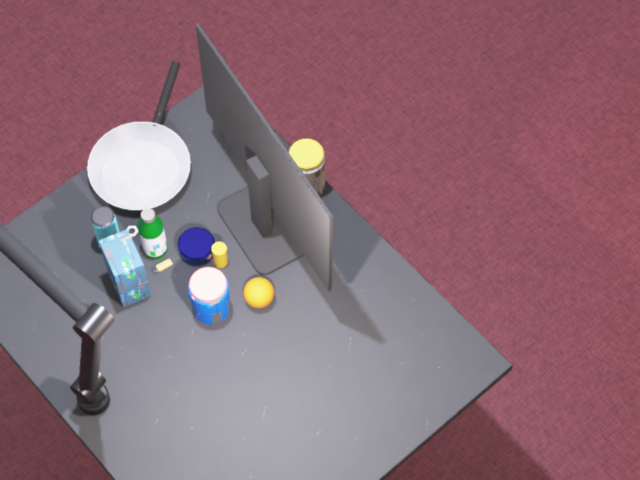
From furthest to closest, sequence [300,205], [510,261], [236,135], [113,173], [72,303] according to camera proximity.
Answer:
[510,261], [113,173], [236,135], [300,205], [72,303]

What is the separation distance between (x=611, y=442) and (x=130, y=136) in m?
1.615

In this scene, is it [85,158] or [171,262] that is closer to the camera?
[171,262]

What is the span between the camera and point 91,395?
2.976m

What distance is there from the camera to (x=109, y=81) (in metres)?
4.521

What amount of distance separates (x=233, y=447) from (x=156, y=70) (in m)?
1.833

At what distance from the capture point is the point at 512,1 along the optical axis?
4671 mm

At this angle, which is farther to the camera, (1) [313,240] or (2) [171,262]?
(2) [171,262]

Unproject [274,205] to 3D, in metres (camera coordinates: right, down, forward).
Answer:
(-0.100, -0.076, 3.124)

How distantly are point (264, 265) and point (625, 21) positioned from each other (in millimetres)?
1962

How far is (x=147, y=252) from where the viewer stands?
322.0cm

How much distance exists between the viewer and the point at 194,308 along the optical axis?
3.125m

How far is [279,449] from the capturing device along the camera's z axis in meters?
3.032

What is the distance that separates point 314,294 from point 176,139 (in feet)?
1.671

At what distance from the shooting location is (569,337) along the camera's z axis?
4108mm

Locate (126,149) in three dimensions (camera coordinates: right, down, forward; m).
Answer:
(-0.462, -0.216, 3.377)

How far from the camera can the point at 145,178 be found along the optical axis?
3339mm
